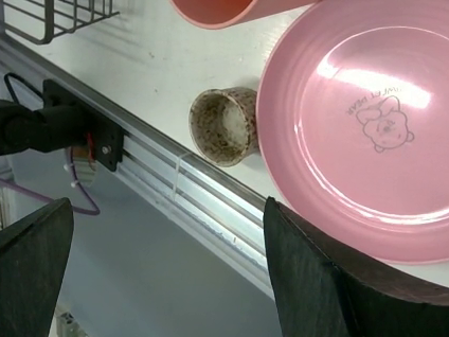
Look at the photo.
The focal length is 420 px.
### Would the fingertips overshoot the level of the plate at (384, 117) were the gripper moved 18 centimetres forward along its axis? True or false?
True

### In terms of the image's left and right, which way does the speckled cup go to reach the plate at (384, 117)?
right

